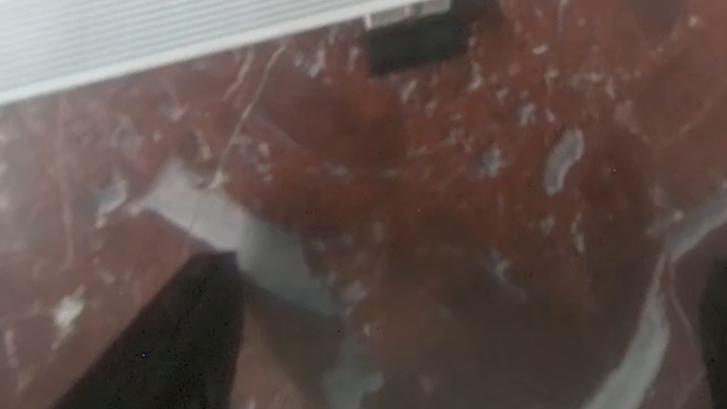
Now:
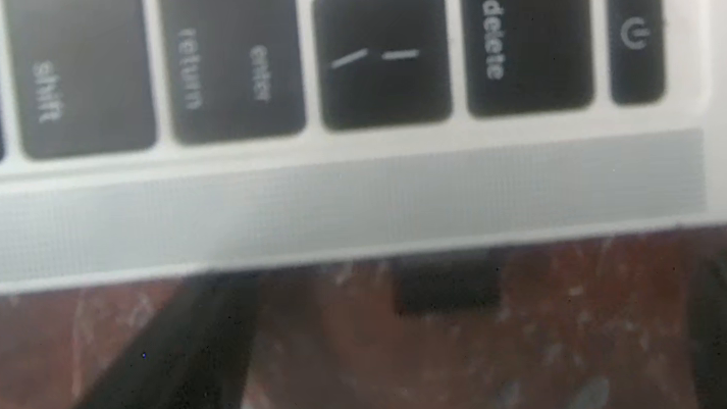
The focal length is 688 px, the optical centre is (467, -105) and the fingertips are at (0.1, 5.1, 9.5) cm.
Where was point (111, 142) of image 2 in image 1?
out of view
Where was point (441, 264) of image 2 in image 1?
[408, 19]
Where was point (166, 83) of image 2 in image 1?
out of view
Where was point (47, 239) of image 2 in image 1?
[15, 48]
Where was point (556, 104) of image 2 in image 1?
out of view
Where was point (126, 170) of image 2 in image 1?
out of view
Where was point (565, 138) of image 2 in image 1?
out of view
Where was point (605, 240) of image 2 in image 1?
out of view
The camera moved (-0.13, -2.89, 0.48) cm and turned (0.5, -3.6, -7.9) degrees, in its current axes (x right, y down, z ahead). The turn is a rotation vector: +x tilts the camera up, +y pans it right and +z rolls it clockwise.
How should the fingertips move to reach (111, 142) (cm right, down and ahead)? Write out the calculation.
Same point in image 1: out of view, so can't triangulate
Depth by eye ≈ 8.7 cm
Right of the camera ≈ -4.5 cm
Down from the camera ≈ 2.9 cm
From the fingertips = (right, down, depth) - fingertips = (-4.5, 2.9, 8.7) - (0.1, 5.1, 9.5) = (-4.6, -2.2, -0.8) cm
Between the fingers? no
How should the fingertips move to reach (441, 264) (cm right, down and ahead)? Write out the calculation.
Same point in image 1: (408, 19)
Lens distortion: small
Corrected for the turn = (408, 19) rotated by (-0.5, 3.6, 7.9) degrees = (434, 18)
Parallax in y = 18 - 264 = -246 px
Pixels from centre = 18 - (-105) = 123 px
Depth = (focal length * move down - pixels from centre * move ahead) / parallax = (688 * (-2.89) - 123 * 0.48) / (-246) = (-1988.32 - 59.04) / (-246) = -2047.36 / (-246) = 8.3 cm
Right of the camera ≈ -0.3 cm
Down from the camera ≈ 4.2 cm
From the fingertips = (right, down, depth) - fingertips = (-0.3, 4.2, 8.3) - (0.1, 5.1, 9.5) = (-0.4, -0.9, -1.2) cm
Between the fingers? maybe
